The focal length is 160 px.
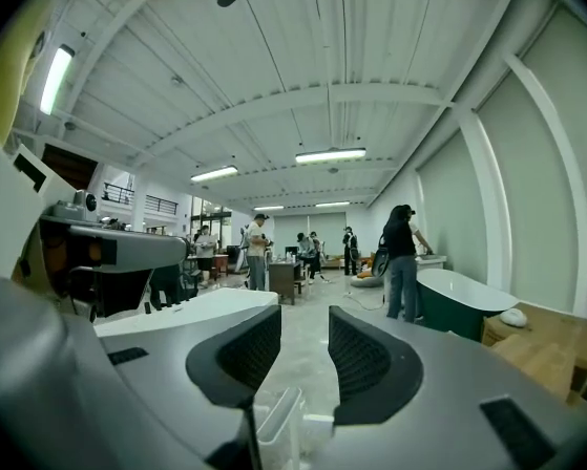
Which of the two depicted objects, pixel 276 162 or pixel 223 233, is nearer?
pixel 276 162

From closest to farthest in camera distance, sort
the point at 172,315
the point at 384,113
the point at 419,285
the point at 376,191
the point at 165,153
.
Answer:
1. the point at 172,315
2. the point at 419,285
3. the point at 384,113
4. the point at 165,153
5. the point at 376,191

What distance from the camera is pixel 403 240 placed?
1.638 m

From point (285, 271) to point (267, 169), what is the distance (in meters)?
2.411

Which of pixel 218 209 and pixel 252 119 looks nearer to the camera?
pixel 252 119

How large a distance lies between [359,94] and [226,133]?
210.6 cm

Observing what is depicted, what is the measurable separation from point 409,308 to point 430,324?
31.5 centimetres

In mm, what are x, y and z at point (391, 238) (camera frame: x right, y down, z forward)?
(1198, 52, 1749)

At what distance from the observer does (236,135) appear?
2369 millimetres

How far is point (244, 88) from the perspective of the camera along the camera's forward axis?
1469 mm

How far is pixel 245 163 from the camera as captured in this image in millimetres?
3291

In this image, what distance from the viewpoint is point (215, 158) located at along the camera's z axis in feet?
9.904

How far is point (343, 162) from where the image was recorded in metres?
3.248

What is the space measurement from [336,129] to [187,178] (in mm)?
3863

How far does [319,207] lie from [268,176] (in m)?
1.848

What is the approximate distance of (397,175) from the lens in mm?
3353

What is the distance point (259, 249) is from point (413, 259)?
92.64 inches

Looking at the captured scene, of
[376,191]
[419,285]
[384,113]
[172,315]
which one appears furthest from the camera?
[376,191]

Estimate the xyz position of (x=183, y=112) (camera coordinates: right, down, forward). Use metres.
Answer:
(-1.618, -1.735, 1.683)

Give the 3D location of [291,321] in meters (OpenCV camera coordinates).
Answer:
(-0.040, 1.226, 2.097)

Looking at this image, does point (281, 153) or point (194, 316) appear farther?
point (281, 153)

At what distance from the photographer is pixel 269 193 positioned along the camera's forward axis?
189.69 inches

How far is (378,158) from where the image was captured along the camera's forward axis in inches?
118.37
